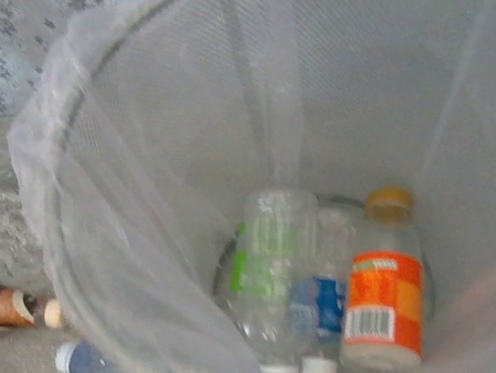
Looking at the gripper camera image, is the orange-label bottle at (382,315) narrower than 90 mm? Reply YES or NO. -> YES.
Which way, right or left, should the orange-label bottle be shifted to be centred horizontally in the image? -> left
